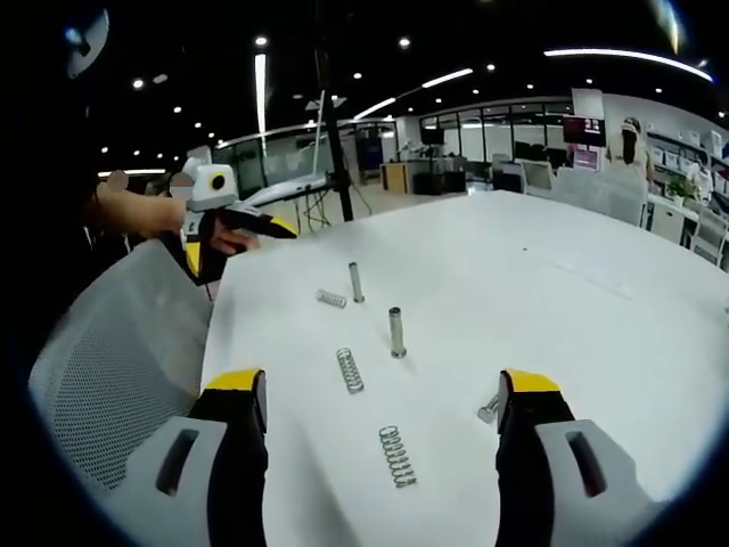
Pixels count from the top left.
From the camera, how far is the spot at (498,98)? around 3.98 m
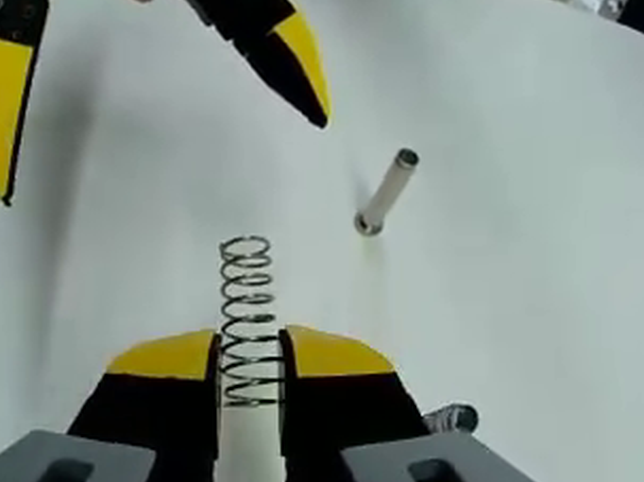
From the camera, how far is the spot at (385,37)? around 0.39 m
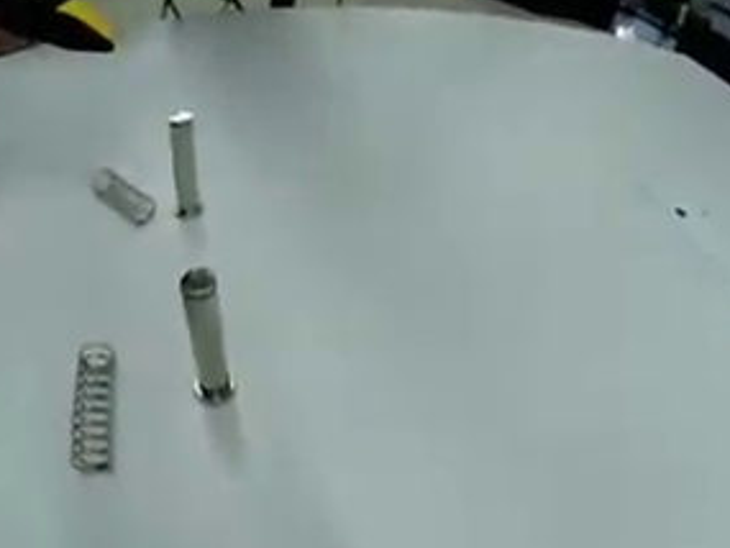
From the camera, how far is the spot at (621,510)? around 0.18 m
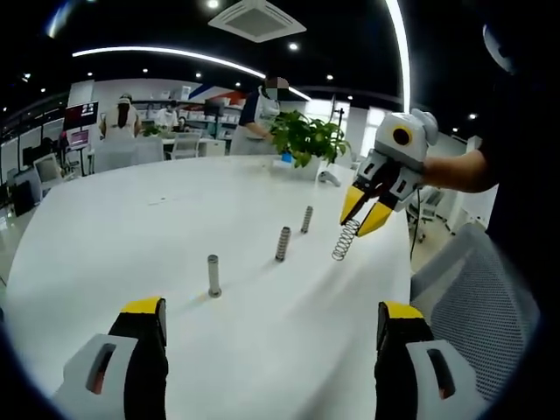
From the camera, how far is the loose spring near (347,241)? around 0.19 m
